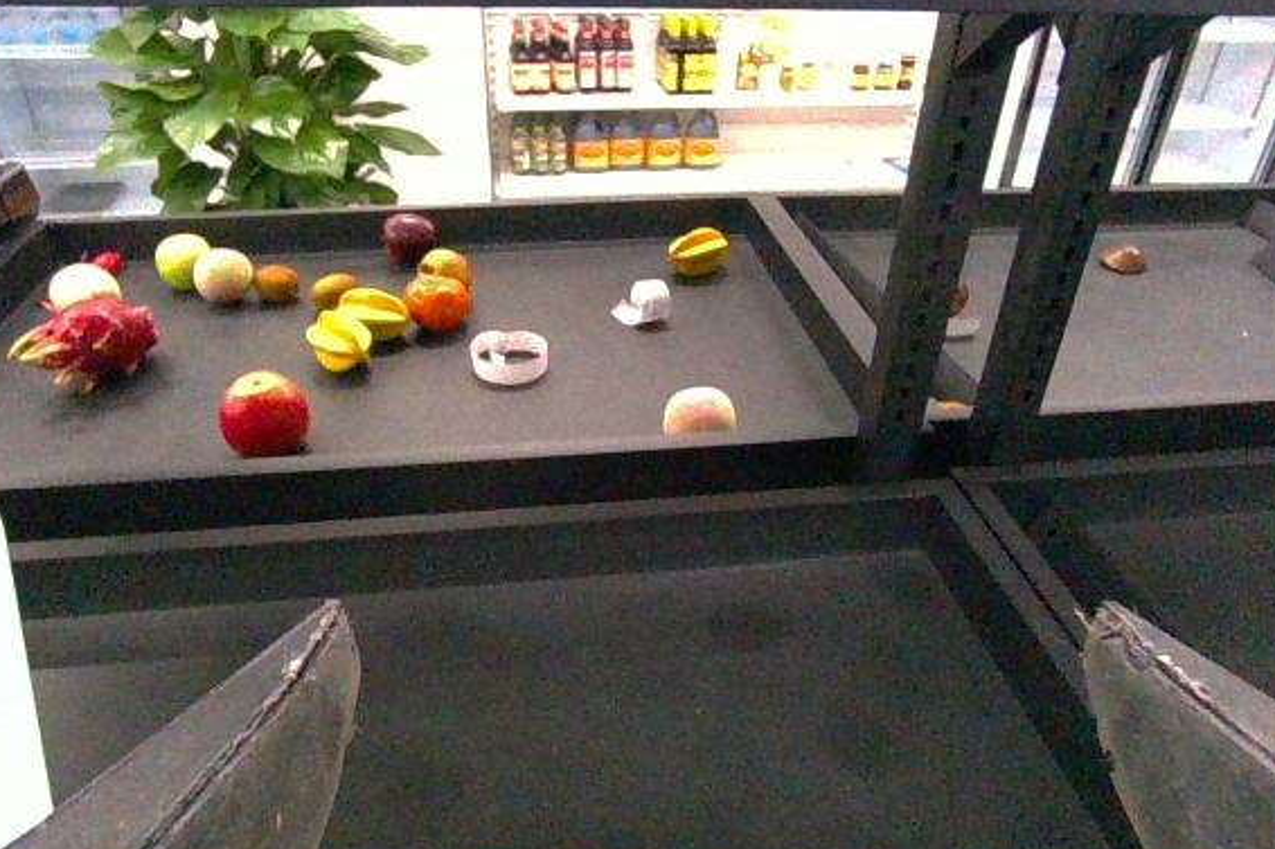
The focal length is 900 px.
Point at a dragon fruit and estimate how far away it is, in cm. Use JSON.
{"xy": [97, 338], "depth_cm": 109.4}
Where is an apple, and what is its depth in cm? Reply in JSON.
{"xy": [264, 413], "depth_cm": 98.2}
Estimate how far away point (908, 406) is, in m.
0.842
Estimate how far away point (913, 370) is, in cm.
81.7
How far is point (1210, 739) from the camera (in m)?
0.082
